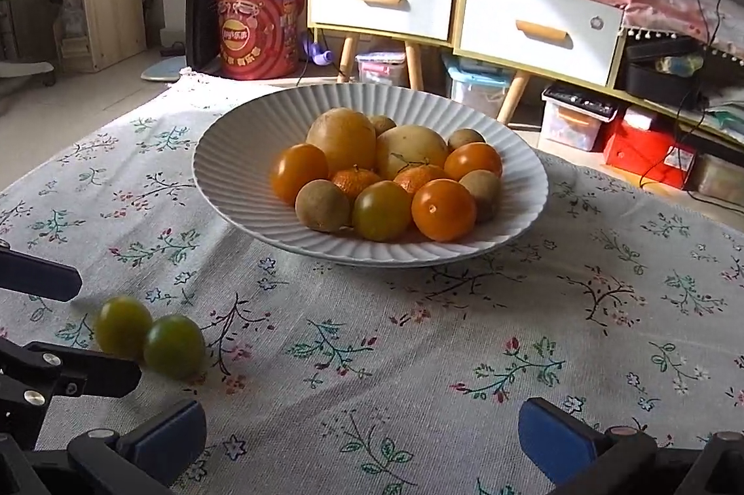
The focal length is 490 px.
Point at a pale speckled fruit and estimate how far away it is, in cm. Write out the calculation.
Position in the image: (324, 206)
Endpoints: (303, 187), (342, 227)
Size in pixels = √((342 - 303)² + (227 - 187)²) = 56 px
Real size ≈ 2.8 cm
Distance = focal length × real size / size in pixels = 490 × 2.8 / 56 = 24.5 cm
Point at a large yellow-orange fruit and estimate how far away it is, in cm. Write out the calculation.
Position in the image: (342, 133)
Endpoints: (313, 145), (375, 135)
Size in pixels = √((375 - 313)² + (145 - 135)²) = 63 px
Real size ≈ 3.6 cm
Distance = focal length × real size / size in pixels = 490 × 3.6 / 63 = 28.0 cm
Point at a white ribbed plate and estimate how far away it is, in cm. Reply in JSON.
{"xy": [236, 151], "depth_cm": 28.4}
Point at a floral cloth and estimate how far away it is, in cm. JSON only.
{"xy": [360, 399], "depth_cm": 19.7}
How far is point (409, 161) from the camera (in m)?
0.273
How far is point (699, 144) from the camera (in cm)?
92.2
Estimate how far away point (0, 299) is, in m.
0.218
